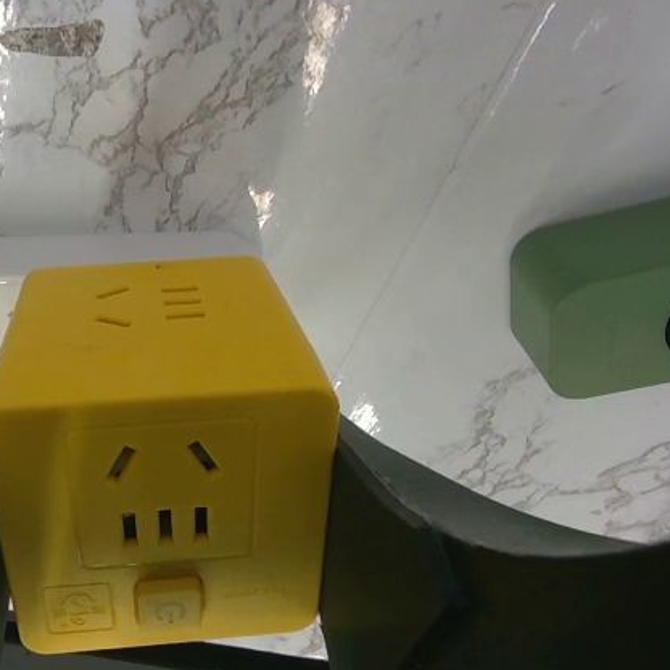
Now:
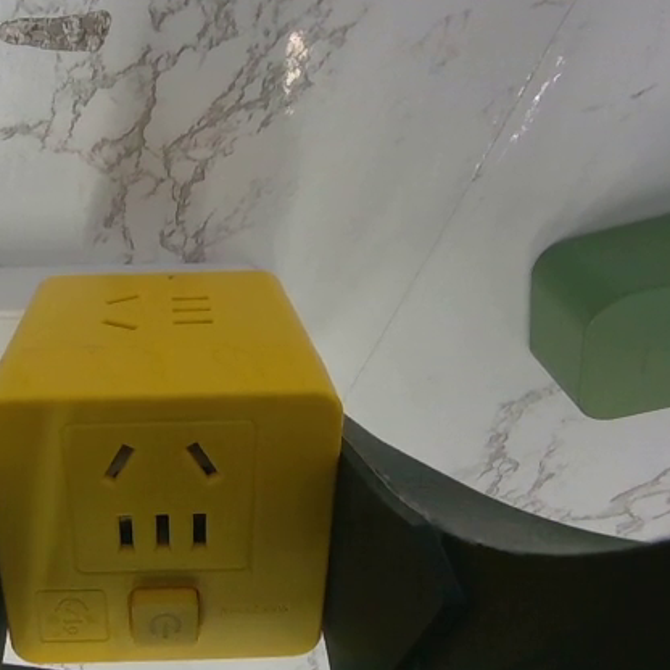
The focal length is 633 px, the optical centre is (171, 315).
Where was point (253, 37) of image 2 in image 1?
[236, 42]
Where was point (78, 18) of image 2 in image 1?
[74, 27]
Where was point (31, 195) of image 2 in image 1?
[36, 187]
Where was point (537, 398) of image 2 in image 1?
[521, 377]
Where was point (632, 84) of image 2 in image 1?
[602, 80]
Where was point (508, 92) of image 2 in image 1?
[480, 89]
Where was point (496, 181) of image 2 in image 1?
[473, 172]
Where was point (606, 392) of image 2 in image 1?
[575, 373]
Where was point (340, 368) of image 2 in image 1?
[329, 346]
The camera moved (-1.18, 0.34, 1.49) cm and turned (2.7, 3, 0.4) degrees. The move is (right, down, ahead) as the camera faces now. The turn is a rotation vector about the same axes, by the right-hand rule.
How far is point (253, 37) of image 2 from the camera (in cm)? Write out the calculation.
Match in image 1: (236, 42)
Lens distortion: small
Corrected for the turn = (236, 42) rotated by (-2.7, -3, -0.4) degrees = (200, 77)
Shift in x = 200 − 253 = -53 px
Pixels from centre = 200 − 171 = 29 px
Depth = (focal length × move right − pixels from centre × move ahead) ÷ shift = (633 × (-1.18) − 29 × 1.49) ÷ (-53) = (-746.94 − 43.21) ÷ (-53) = -790.15 ÷ (-53) = 14.9 cm
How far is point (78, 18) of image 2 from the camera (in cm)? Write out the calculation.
Match in image 1: (74, 27)
Lens distortion: small
Corrected for the turn = (74, 27) rotated by (-2.7, -3, -0.4) degrees = (40, 61)
Shift in y = 61 − 18 = 43 px
Pixels from centre = 61 − 315 = -254 px
Depth = (focal length × move down − pixels from centre × move ahead) ÷ shift = (633 × 0.34 − (-254) × 1.49) ÷ 43 = (215.22 − (-378.46)) ÷ 43 = 593.68 ÷ 43 = 13.8 cm
